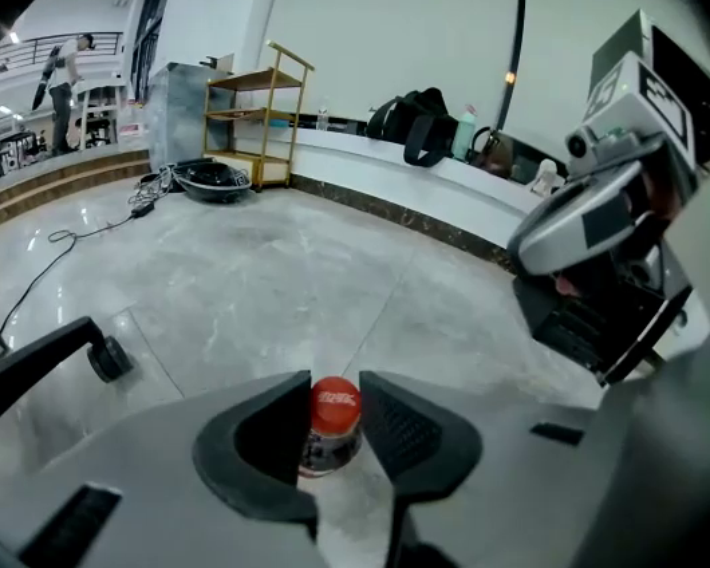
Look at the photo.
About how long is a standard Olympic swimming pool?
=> An Olympic swimming pool is 50 metres long.
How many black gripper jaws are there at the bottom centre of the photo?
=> Two
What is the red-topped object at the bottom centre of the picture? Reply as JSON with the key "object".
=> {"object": "bottle"}
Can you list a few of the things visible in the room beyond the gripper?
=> Shelf cart, black bag, cables, a person
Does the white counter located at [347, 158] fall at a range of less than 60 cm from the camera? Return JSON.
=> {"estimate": false}
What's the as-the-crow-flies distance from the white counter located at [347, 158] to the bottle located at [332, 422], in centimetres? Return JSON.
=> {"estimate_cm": 122.1}
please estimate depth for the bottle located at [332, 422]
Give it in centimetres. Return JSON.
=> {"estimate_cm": 9.6}
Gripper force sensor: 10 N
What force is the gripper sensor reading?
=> 10 N
